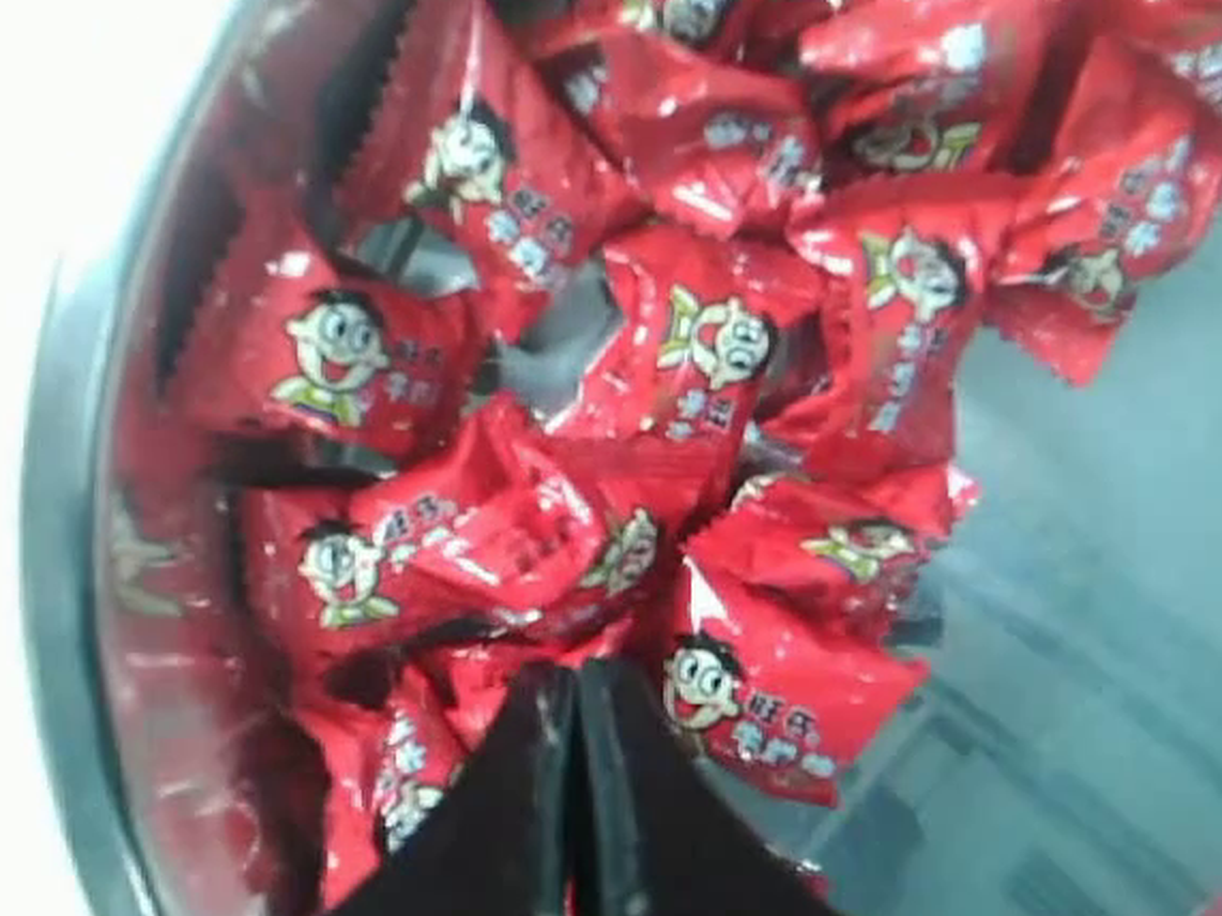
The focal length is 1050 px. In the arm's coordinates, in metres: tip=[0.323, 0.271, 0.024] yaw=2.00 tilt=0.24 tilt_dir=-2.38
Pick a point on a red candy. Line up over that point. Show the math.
Red candy: at (471, 146)
Going straight down, the gripper lands at: (596, 645)
Error right in the picture ~ -0.016 m
Error up in the picture ~ 0.067 m
Picture right, in the arm's axes = (cos(yaw), sin(yaw)) = (cos(2.00), sin(2.00)) = (-0.416, 0.909)
Picture up, in the arm's axes = (-sin(yaw), cos(yaw)) = (-0.909, -0.416)
Move = error right * picture right + error up * picture up = -0.016 * (-0.416, 0.909) + 0.067 * (-0.909, -0.416) = (-0.054, -0.042) m
Goal = tip + move = (0.323, 0.271) + (-0.054, -0.042) = (0.269, 0.229) m
Distance to move = sqrt((-0.054)**2 + (-0.042)**2) = 0.068 m
Lined up already (within 0.02 m)? 0.068 >= 0.02, so no
